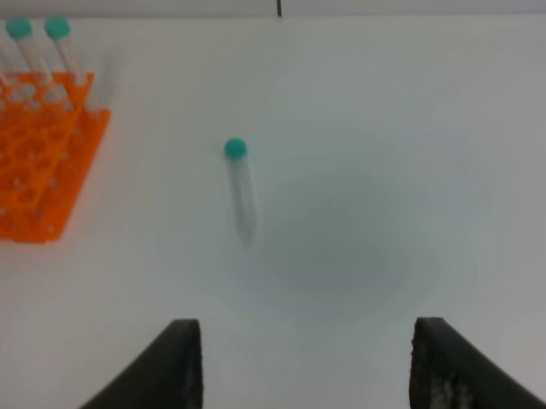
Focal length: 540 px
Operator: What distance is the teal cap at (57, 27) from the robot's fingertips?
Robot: 41.4 centimeters
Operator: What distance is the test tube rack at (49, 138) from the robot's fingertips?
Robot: 39.3 centimeters
